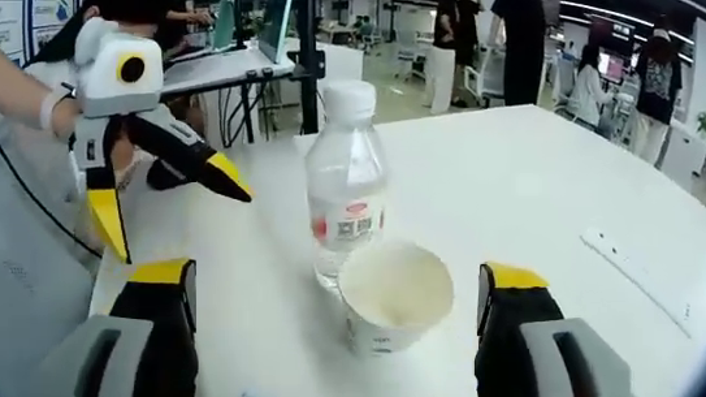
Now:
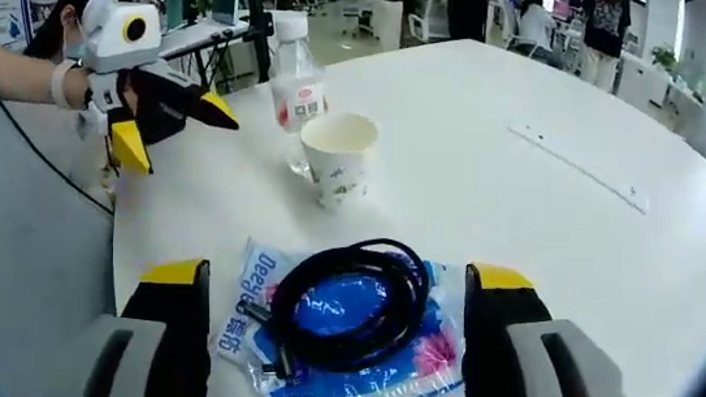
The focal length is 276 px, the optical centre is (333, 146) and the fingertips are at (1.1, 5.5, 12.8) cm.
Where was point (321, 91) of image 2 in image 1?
[380, 205]
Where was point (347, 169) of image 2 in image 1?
[397, 339]
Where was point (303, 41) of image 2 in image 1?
[363, 126]
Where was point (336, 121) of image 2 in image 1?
[394, 264]
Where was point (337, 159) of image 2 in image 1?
[385, 331]
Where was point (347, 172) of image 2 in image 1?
[397, 341]
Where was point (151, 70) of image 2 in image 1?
[149, 119]
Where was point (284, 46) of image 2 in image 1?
[335, 128]
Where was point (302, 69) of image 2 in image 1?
[357, 170]
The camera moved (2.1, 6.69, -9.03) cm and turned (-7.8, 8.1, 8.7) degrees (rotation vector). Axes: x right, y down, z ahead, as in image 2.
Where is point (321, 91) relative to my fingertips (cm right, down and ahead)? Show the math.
Match in image 1: (380, 205)
Lens distortion: small
Corrected for the turn = (380, 205) rotated by (7.8, -8.1, -8.7) degrees = (345, 161)
Disparity in y = 161 - 91 = 70 px
Pixels from centre = 161 - 146 = 15 px
Depth = (focal length * move down - pixels from centre * move ahead) / disparity = (276 * 6.69 - 15 * (-9.03)) / 70 = (1846.44 - (-135.45)) / 70 = 1981.89 / 70 = 28.3 cm
Right of the camera = (x - centre x) * depth / focal length = (321 - 333) * 28.3 / 276 = -1.2 cm
Down from the camera = (y - centre y) * depth / focal length = (91 - 146) * 28.3 / 276 = -5.6 cm
From the fingertips = (right, down, depth) - fingertips = (-1.2, -5.6, 28.3) - (1.1, 5.5, 12.8) = (-2.3, -11.1, 15.5) cm
Would the fingertips close on that exact spot? no
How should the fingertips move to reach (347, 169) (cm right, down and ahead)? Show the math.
Match in image 1: (397, 339)
Lens distortion: too large to triangulate
Depth by eye ~ 23.6 cm
Right of the camera = (x - centre x) * depth / focal length = (347 - 333) * 23.6 / 276 = 1.2 cm
Down from the camera = (y - centre y) * depth / focal length = (169 - 146) * 23.6 / 276 = 2.0 cm
From the fingertips = (right, down, depth) - fingertips = (1.2, 2.0, 23.6) - (1.1, 5.5, 12.8) = (0.1, -3.5, 10.8) cm
Would the fingertips close on that exact spot? no
